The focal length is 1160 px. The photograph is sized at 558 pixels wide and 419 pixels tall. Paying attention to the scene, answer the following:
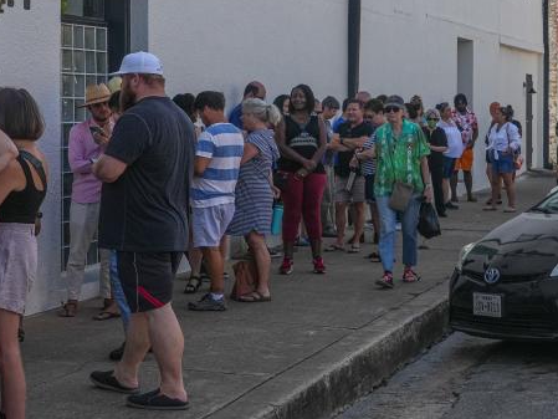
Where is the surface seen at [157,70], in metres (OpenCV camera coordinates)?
(-0.62, -0.72, 5.95)

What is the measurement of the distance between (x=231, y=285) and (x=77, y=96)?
2.17m

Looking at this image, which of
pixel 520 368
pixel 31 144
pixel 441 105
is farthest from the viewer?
pixel 441 105

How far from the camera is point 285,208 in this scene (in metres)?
11.0

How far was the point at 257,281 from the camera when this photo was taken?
9369 mm

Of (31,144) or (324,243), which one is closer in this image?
(31,144)

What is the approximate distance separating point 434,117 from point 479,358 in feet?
23.4

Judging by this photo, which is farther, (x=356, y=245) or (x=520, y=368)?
(x=356, y=245)

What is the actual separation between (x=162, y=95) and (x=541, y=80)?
22228mm

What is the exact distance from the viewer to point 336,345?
7.68m

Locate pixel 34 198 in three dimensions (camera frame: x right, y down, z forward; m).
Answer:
(-1.10, -0.05, 5.31)

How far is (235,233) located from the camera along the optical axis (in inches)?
368

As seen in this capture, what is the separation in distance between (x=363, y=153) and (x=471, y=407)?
4955 millimetres

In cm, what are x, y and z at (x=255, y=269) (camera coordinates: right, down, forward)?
(-19, 47, 931)

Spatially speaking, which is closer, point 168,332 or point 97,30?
point 168,332

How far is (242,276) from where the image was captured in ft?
30.7

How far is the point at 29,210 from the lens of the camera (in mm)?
5282

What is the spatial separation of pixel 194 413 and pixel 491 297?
9.34ft

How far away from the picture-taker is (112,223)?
598 centimetres

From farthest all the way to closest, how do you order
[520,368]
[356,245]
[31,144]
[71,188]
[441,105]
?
[441,105] → [356,245] → [71,188] → [520,368] → [31,144]

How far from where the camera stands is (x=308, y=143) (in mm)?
10671

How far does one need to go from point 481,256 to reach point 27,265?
4022 mm

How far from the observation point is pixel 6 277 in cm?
517
